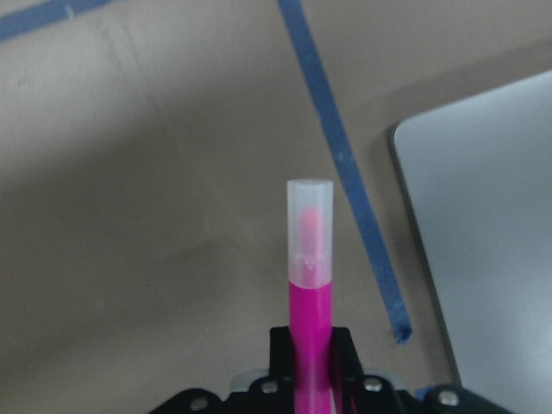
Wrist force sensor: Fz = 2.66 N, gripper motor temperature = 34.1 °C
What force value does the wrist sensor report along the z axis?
The wrist sensor reports a force of 2.66 N along the z axis.
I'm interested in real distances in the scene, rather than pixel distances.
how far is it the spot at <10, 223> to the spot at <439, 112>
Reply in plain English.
About 20.7 cm apart.
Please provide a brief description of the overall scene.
A black gripper holds a bright pink, pen-like item with a translucent cap above a dull, greyish-brown surface. Strips of blue tape are attached to the surface, and a flat silver-grey object with a rounded corner lies on the right.
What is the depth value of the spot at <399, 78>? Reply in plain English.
Roughly 19.0 cm.
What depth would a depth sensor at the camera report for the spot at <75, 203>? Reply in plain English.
Its depth is about 18.7 cm.
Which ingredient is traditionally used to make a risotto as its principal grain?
Short-grain rice, such as Arborio.
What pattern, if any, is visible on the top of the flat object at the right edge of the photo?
None; it is plain.
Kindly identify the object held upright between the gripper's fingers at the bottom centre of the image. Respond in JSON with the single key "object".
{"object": "pen or marker"}
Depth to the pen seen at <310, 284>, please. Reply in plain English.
About 14.1 cm from the camera.
